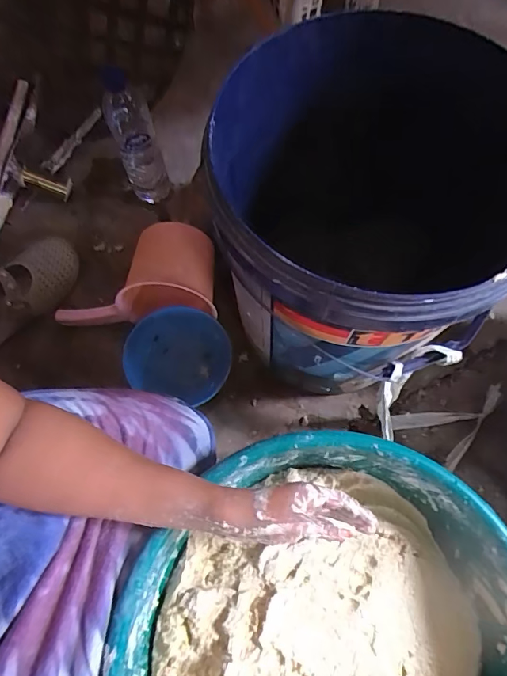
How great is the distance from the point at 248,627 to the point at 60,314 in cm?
50.9

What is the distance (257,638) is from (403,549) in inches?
7.63

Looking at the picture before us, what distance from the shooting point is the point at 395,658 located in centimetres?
49.4

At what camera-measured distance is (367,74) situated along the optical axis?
45.8cm

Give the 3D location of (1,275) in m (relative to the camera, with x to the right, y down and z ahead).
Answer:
(-0.383, -0.095, 0.682)

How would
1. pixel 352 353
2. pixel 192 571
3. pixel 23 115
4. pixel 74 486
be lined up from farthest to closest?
pixel 23 115 → pixel 192 571 → pixel 352 353 → pixel 74 486

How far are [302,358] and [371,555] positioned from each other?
0.24 m

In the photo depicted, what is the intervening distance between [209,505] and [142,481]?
0.07 m

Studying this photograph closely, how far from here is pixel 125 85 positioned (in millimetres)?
630

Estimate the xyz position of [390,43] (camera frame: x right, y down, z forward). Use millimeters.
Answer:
(133, -286, 437)

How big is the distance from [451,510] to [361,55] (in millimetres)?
493

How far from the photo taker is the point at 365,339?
0.41 m

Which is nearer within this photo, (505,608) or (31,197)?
(505,608)

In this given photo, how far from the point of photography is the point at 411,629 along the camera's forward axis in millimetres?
508

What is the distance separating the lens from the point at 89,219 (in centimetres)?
82.5

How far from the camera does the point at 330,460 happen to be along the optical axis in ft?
1.81

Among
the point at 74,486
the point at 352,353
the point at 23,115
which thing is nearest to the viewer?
the point at 74,486

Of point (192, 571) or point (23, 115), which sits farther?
point (23, 115)

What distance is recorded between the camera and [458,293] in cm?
32.4

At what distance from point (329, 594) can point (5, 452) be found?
37.7 centimetres

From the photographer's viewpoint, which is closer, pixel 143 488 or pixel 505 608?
pixel 143 488

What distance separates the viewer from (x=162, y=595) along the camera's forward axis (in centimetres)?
52.1

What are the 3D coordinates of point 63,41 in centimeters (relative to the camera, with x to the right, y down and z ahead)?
(-33.4, -52.1, 79.0)
